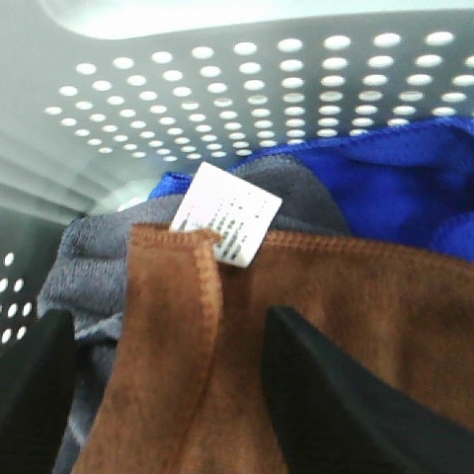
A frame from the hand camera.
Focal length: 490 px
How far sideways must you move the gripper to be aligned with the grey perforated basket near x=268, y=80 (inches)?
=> right 1.1
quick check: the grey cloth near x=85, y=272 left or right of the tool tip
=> left
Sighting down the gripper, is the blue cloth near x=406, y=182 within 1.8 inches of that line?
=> No
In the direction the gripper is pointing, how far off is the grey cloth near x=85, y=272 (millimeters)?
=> 61
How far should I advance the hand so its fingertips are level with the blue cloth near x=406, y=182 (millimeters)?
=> 50
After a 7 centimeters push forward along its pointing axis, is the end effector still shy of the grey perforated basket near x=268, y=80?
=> No
